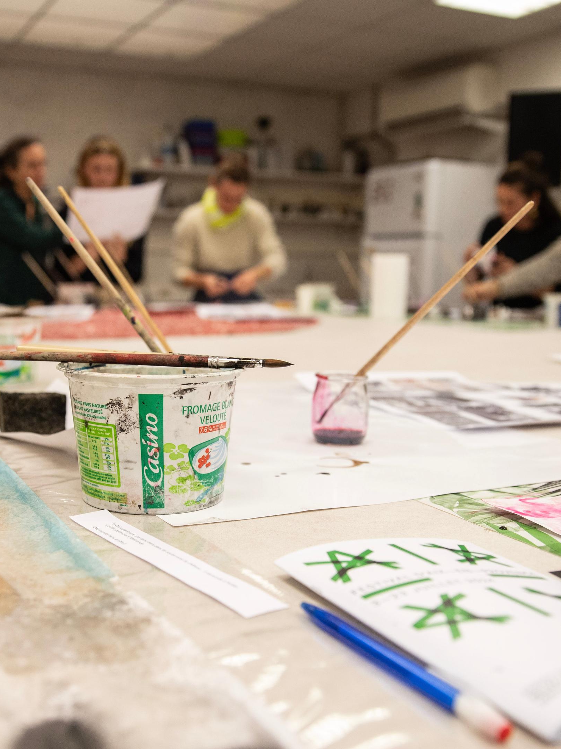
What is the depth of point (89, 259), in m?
0.719
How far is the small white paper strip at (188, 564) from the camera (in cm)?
52.0
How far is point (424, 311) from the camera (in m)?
0.728
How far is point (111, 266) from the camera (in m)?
0.746
